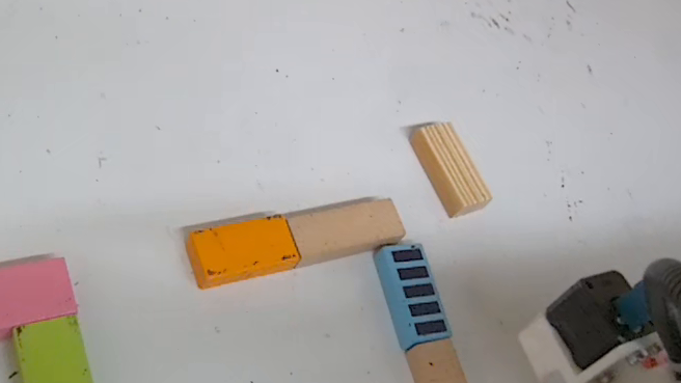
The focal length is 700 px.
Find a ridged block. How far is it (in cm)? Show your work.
Location: (451, 167)
Edges: (425, 124), (473, 211)
Size in the image = sqrt((473 - 425)^2 + (211 - 124)^2) = 99 px
Physical size ≈ 6.4 cm
Depth = focal length * physical size / size in the image = 700 * 6.4 / 99 = 45.3 cm
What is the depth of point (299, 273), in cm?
40.0
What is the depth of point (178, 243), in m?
0.38
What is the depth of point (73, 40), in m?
0.42
